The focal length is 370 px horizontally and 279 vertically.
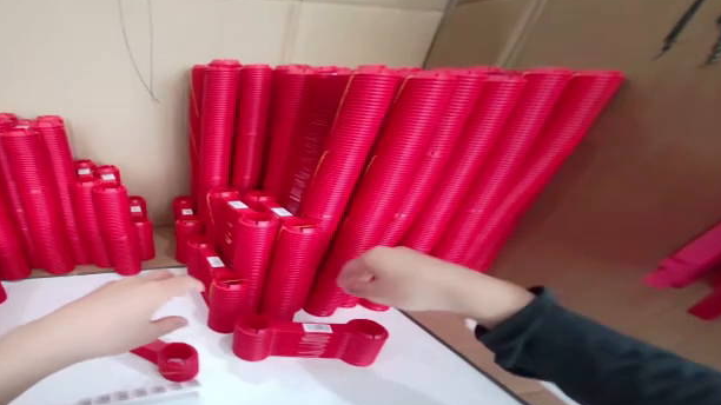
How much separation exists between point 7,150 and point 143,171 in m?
0.25

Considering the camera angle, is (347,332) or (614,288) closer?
(347,332)

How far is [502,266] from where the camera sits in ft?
2.01

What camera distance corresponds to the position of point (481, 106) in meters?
0.43

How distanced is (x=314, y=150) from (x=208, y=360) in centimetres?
31.9

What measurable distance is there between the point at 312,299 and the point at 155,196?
367 millimetres

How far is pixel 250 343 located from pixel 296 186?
0.799 feet

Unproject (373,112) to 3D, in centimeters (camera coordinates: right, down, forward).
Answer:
(0.5, -10.2, 38.5)

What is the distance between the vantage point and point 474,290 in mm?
282

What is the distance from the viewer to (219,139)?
1.564ft

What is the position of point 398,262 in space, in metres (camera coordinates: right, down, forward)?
(0.027, 0.061, 0.312)

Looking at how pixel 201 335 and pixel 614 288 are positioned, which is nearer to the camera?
pixel 201 335

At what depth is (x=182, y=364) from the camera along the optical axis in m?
0.29

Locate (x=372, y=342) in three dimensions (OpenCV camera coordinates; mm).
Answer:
(16, 180, 377)

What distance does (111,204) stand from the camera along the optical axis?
1.258 feet

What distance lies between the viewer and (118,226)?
1.316 feet

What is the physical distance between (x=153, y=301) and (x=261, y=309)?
204mm

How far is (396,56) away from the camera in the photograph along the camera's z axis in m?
0.71

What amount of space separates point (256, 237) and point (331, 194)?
0.09 m

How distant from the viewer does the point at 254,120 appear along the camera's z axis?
488 mm
